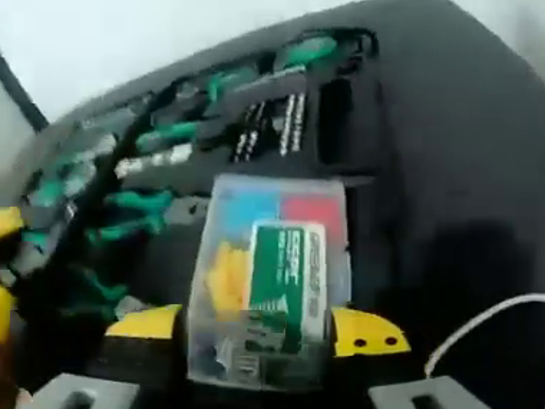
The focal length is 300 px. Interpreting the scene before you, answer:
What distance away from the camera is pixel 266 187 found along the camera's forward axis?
0.181 meters

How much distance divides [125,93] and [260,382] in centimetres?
64.5

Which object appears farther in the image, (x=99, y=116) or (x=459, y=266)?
(x=99, y=116)

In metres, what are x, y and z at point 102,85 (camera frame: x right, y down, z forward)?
(-0.500, -0.339, 0.740)

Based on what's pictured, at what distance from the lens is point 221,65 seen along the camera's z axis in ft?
1.307

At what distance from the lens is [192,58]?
0.580m

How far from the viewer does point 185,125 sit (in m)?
0.308

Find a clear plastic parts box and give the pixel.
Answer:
(268,279)

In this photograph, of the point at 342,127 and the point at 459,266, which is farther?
the point at 342,127

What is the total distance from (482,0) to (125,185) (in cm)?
72.2

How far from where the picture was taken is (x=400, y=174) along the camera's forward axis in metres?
0.171

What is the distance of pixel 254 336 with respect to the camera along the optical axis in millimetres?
127

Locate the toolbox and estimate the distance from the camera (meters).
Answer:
(333,122), 0.213 meters

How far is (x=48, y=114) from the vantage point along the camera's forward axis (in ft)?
2.821

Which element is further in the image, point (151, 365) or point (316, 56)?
point (316, 56)

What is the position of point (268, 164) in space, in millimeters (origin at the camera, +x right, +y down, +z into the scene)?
(-3, -29, 217)

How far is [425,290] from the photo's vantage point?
126 mm

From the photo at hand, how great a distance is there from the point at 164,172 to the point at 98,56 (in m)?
0.663

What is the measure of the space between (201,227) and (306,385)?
0.125 meters
